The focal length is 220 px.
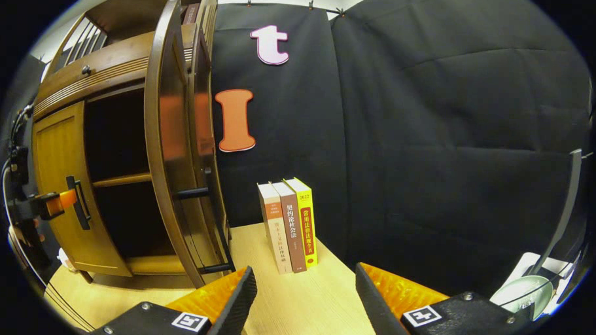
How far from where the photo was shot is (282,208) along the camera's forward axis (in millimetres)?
504

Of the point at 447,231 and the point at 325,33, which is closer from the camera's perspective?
the point at 447,231

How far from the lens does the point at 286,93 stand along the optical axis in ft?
3.330

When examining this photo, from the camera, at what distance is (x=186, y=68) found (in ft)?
1.080

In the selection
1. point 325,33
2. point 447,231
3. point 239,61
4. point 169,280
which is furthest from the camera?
point 325,33

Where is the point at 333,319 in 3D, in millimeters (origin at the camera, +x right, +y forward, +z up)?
(76, 334, -372)

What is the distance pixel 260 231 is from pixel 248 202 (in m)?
0.196

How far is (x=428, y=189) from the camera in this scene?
2.281 ft

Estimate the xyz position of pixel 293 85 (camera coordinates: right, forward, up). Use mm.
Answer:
(-25, 1020, 487)

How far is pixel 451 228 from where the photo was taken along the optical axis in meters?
0.585

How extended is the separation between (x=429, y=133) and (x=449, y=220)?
379mm

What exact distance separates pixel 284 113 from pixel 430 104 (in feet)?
2.242

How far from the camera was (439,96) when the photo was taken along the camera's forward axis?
60.9 centimetres

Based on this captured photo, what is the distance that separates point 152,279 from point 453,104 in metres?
1.226

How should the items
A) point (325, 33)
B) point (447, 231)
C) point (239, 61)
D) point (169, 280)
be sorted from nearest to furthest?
1. point (169, 280)
2. point (447, 231)
3. point (239, 61)
4. point (325, 33)

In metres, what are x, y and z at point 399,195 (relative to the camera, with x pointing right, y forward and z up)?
(0.443, 0.832, -0.140)

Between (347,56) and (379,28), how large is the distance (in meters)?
0.290

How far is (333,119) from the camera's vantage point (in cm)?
109.5

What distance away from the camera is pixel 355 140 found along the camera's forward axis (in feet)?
3.472

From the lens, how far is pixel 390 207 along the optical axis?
883 millimetres

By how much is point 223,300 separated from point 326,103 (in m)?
1.113

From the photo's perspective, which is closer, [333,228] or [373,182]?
[373,182]
